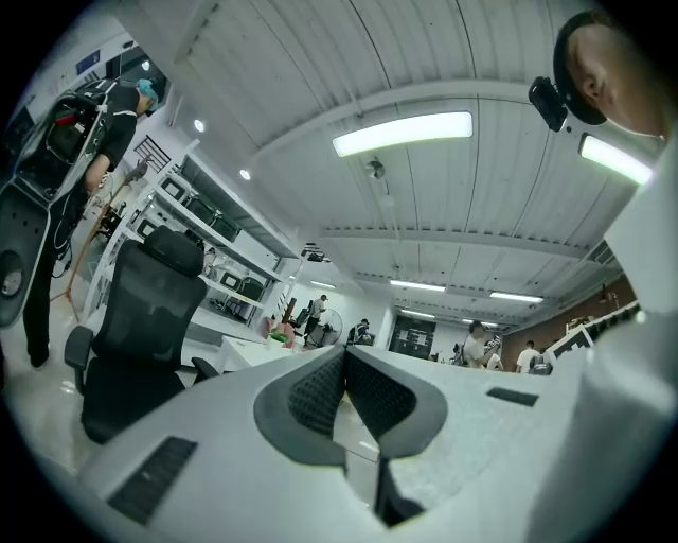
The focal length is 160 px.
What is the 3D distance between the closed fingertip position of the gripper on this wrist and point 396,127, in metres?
1.478

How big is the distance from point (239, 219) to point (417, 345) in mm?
6029

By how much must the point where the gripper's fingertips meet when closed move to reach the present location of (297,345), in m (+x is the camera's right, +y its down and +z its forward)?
(-0.378, 0.585, 1.115)

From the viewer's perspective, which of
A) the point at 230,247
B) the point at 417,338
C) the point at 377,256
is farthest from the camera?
the point at 417,338

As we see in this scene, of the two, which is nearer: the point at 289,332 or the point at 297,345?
the point at 297,345

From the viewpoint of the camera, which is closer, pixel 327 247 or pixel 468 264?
pixel 468 264

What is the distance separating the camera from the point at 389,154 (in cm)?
148.6

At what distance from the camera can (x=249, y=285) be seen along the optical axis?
1.753m

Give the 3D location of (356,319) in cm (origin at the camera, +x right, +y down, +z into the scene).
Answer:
(48.6, 170.5, 513.0)

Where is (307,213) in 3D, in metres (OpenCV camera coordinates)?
(-0.646, -1.039, 2.912)

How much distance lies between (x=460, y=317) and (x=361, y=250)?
402.5 centimetres

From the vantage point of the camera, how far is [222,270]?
1479mm

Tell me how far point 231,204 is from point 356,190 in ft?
5.273

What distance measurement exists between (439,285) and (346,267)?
94.00 inches

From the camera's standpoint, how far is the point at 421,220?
85.41 inches

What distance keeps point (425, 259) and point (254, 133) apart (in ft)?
11.645

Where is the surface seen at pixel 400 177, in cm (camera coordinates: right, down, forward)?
(70.6, -108.4, 169.7)

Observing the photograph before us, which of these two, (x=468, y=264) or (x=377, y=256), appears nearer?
(x=468, y=264)

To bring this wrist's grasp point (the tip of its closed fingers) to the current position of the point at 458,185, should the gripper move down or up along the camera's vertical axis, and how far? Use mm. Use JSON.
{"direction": "up", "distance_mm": 1000}

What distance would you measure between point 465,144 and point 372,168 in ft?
3.142

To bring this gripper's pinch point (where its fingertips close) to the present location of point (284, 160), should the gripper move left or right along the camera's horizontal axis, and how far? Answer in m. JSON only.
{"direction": "left", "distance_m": 0.836}

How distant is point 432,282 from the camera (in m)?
3.705

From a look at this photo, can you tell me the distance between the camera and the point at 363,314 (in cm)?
514.9

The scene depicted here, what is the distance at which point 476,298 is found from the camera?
10.517ft

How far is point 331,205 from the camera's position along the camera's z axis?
2592mm

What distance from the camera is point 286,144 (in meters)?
1.728

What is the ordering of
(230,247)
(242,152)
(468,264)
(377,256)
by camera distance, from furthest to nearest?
1. (377,256)
2. (468,264)
3. (242,152)
4. (230,247)
